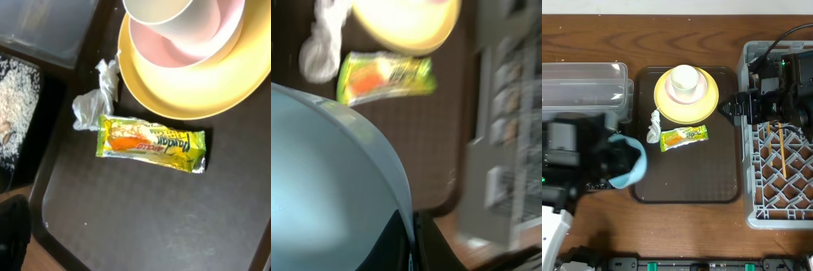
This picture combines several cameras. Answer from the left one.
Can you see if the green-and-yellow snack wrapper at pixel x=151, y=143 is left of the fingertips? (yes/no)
Yes.

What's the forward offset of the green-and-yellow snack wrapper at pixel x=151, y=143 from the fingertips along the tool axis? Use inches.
7.6 in.

